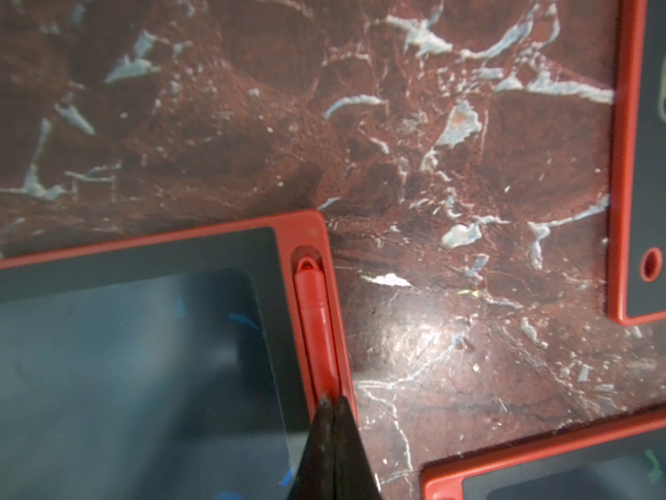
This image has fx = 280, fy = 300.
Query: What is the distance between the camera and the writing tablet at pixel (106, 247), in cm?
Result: ~8.2 centimetres
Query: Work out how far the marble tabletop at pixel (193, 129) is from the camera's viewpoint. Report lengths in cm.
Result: ~7.9 centimetres
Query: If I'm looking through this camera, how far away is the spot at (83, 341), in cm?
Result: ~8.6 centimetres
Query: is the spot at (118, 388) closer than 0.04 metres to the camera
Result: Nope
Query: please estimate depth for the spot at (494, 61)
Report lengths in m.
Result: ~0.081 metres
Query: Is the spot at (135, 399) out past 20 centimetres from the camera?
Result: Nope
